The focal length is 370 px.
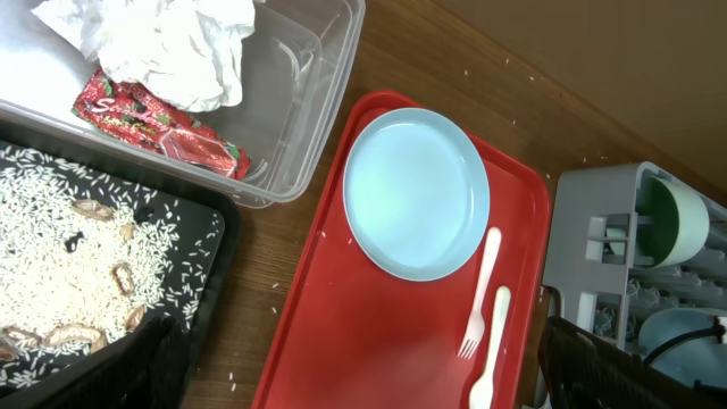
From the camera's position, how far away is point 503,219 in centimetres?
46.1

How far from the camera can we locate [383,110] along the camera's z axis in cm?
40.2

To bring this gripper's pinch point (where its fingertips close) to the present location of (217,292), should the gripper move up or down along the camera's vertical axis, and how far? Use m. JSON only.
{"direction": "down", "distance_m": 0.041}

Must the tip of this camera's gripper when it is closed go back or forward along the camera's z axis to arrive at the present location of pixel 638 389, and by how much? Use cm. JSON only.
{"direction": "back", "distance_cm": 3.4}

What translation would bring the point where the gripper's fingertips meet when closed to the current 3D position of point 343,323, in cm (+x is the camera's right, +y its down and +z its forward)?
(-1.9, 8.3, 27.0)

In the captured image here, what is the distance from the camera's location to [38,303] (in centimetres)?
26.8

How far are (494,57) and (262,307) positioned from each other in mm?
418

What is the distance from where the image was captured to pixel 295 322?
34.6 cm

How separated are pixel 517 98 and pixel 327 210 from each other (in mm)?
311

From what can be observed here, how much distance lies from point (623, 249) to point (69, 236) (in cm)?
53.9

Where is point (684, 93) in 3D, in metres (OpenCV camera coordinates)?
(0.435, -0.152, 0.495)

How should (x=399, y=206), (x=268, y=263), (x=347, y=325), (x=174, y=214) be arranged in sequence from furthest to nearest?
(x=399, y=206) → (x=347, y=325) → (x=268, y=263) → (x=174, y=214)

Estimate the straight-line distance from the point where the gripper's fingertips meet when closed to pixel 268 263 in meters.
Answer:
0.263

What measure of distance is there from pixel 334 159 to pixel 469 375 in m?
0.288

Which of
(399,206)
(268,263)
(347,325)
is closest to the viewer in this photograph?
(268,263)

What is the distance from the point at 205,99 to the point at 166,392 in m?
0.266

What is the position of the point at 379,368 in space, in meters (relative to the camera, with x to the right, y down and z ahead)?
(0.016, 0.167, 0.377)

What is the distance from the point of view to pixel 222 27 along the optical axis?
298 millimetres

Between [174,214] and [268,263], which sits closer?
[174,214]

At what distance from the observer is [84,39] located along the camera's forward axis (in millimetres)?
276

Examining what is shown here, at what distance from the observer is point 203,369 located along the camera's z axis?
31.2 centimetres

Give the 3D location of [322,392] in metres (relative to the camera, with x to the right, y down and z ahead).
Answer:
(-0.040, 0.178, 0.350)

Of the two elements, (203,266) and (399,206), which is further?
(399,206)

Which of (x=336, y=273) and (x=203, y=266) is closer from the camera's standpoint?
(x=203, y=266)

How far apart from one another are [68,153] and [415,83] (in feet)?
1.109

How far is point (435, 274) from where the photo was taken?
39.5 cm

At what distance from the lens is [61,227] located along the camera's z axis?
10.95 inches
